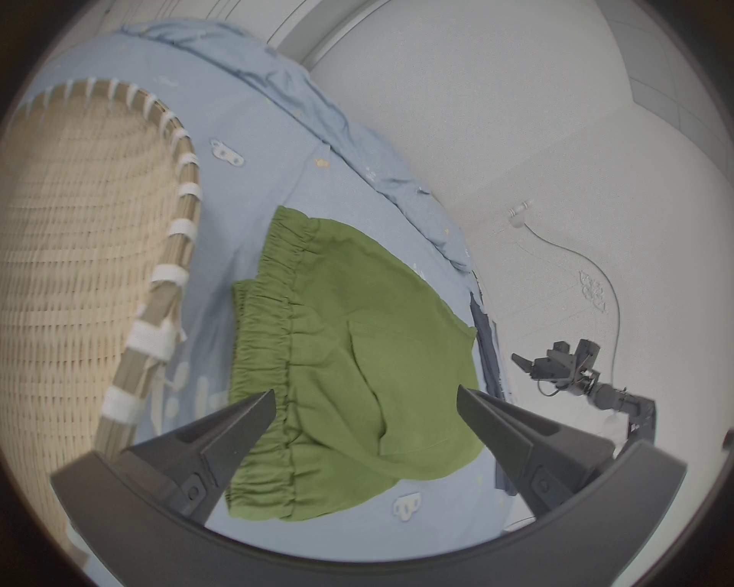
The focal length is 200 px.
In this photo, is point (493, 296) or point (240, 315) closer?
point (240, 315)

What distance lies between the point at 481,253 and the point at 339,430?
133.2cm

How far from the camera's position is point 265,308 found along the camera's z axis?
112 millimetres

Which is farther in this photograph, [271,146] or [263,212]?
[271,146]

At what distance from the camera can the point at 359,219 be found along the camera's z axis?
0.342 m

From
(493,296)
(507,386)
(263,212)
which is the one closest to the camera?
(263,212)

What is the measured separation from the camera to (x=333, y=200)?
0.306m

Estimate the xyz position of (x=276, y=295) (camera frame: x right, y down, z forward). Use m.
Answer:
(-0.057, 0.001, 0.120)

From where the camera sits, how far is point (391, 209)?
504mm

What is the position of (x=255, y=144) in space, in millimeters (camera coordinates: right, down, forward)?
(-158, -212, 217)

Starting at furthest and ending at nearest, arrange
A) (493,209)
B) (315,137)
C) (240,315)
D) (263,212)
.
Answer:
(493,209), (315,137), (263,212), (240,315)

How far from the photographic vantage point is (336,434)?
10.6 cm

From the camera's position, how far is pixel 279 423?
0.093 m

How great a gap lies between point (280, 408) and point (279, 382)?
1.5cm

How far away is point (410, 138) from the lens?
1.193 m

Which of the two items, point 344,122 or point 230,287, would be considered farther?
point 344,122

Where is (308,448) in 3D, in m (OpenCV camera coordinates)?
(-0.033, 0.089, 0.093)

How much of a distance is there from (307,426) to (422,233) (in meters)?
0.638

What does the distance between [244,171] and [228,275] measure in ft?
0.469

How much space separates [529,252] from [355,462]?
1279 mm

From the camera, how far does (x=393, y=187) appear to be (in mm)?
517

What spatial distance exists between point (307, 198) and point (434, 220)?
52.6 centimetres

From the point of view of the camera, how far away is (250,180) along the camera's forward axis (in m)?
0.189
